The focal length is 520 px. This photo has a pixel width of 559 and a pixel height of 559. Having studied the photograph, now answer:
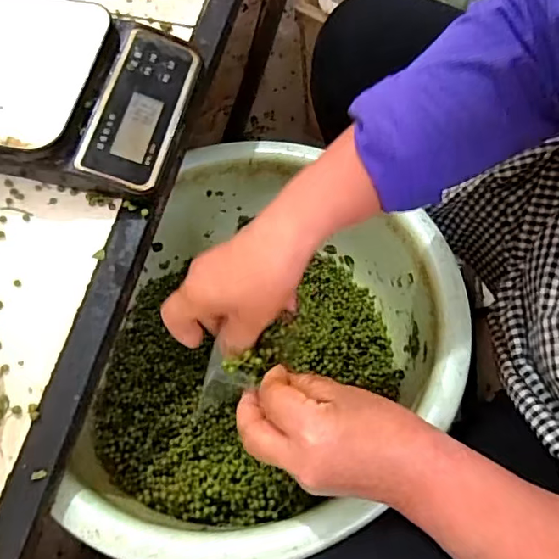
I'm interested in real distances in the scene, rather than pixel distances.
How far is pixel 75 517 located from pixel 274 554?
0.450 ft

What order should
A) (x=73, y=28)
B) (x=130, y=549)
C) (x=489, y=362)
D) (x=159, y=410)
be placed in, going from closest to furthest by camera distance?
1. (x=130, y=549)
2. (x=73, y=28)
3. (x=159, y=410)
4. (x=489, y=362)

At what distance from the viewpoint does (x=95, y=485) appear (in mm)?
410

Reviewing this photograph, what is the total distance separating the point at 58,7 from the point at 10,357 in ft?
0.946

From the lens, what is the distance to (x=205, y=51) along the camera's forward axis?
1.531 ft

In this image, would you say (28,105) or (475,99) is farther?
(28,105)

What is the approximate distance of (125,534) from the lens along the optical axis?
371 mm

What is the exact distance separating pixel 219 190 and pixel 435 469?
37.6 centimetres

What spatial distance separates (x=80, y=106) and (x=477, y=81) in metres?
0.296

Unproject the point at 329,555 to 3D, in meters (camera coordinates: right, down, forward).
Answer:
(0.033, 0.174, 0.354)

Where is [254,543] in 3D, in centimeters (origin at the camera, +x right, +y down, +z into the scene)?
(-1.6, 17.0, 36.3)

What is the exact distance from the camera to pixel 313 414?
12.56 inches

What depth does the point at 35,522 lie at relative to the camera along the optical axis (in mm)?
361

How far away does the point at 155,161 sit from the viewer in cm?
42.0

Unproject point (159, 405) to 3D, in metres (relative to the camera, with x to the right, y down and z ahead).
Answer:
(-0.107, 0.112, 0.496)

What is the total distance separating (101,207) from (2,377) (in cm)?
14.0

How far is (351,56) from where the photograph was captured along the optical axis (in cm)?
54.0

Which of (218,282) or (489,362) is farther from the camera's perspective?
(489,362)

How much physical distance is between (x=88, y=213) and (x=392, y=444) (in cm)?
28.4

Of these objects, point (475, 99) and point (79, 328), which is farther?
point (79, 328)

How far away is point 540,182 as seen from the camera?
17.15 inches

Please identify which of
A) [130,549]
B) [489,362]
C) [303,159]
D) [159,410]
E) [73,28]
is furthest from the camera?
[489,362]

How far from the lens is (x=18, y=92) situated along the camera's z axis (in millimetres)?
403
